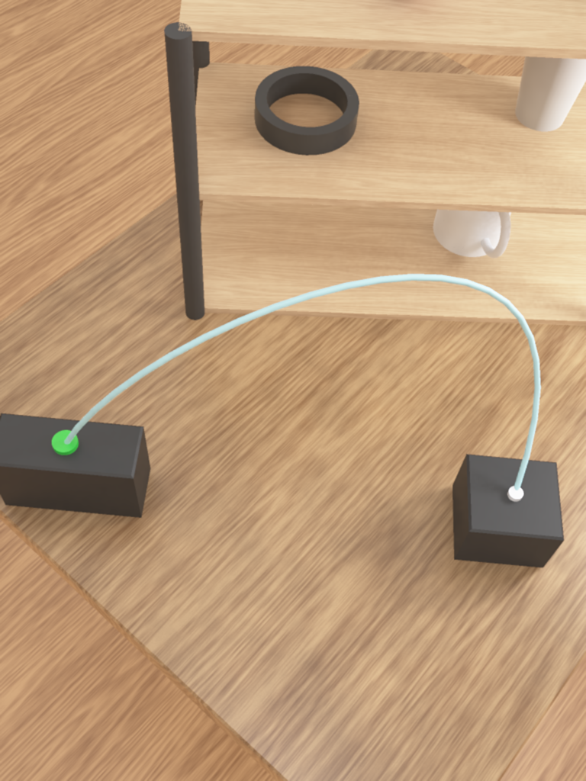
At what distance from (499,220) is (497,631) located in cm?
43.0

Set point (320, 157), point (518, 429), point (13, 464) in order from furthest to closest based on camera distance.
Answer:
1. point (518, 429)
2. point (320, 157)
3. point (13, 464)

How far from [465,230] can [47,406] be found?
47.2 cm

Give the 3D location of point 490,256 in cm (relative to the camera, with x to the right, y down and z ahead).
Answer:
(21.1, -14.3, 95.6)

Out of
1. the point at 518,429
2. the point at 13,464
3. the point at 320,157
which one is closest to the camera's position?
the point at 13,464

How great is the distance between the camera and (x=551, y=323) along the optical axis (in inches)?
37.57

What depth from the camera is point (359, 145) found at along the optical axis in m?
0.840

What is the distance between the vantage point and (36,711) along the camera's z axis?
1351 mm

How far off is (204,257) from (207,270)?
0.019 m

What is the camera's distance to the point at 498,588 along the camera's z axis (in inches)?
31.11

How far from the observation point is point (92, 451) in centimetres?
75.1

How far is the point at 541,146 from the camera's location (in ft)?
2.797

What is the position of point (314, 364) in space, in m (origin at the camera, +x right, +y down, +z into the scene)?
(0.022, -0.027, 0.911)

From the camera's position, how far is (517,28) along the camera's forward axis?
2.232ft

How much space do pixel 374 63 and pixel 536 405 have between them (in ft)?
2.057

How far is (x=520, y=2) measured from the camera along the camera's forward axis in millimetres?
699

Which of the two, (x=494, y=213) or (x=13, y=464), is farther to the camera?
(x=494, y=213)

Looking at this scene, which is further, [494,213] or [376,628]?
[494,213]

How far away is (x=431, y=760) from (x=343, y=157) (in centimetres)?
52.8

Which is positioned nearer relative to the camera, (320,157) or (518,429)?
(320,157)

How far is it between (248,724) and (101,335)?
0.413 metres

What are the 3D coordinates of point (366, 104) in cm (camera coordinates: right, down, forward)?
(7.2, -27.9, 87.2)

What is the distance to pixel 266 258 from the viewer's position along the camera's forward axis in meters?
0.974
